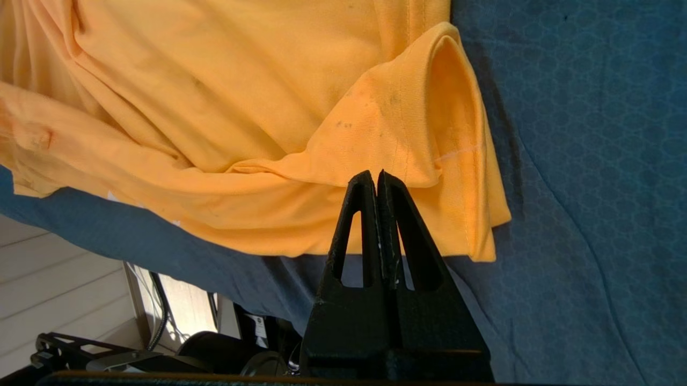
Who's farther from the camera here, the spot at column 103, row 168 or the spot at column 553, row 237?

The spot at column 103, row 168.

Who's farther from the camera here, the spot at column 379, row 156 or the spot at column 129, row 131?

The spot at column 129, row 131.

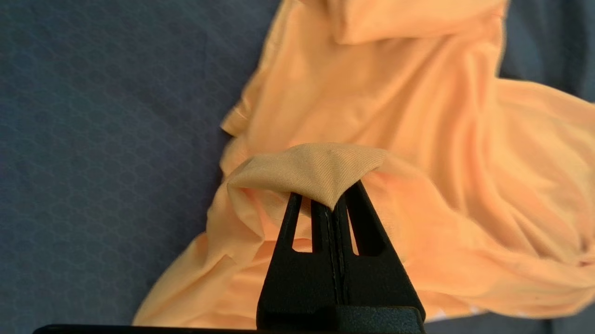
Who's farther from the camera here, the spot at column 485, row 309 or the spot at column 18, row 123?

The spot at column 485, row 309.

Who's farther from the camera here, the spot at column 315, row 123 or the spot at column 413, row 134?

The spot at column 413, row 134.

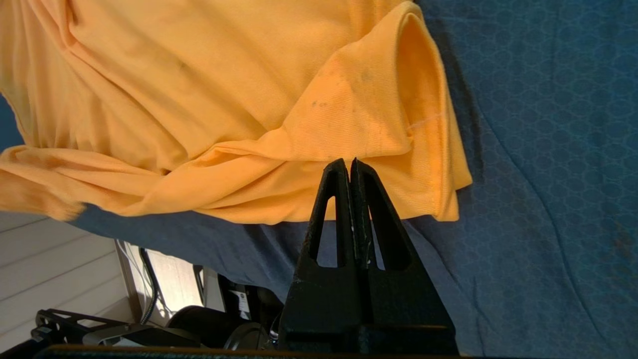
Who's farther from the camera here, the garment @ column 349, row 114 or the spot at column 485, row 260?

The spot at column 485, row 260.

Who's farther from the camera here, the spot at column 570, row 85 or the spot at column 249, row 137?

The spot at column 249, row 137.

